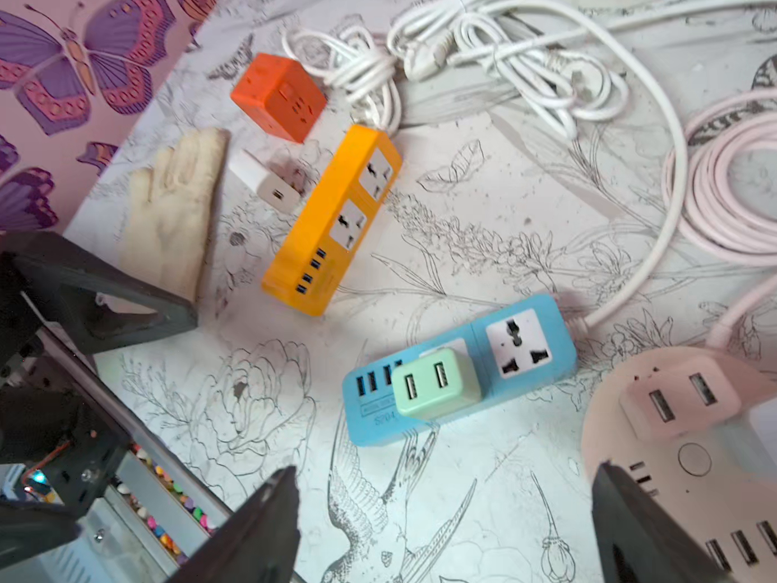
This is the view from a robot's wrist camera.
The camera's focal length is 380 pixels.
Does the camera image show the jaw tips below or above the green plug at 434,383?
Below.
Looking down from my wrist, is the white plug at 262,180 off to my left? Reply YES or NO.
YES.
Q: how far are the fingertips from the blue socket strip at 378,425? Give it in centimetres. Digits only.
17.0
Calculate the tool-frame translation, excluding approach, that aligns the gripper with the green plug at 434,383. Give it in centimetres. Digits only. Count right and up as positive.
(-0.7, -5.2)
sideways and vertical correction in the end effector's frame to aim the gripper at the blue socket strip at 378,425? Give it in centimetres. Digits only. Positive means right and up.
(-4.6, -10.9)
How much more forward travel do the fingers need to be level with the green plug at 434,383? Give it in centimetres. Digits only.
9.6
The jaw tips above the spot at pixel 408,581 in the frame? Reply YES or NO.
YES.
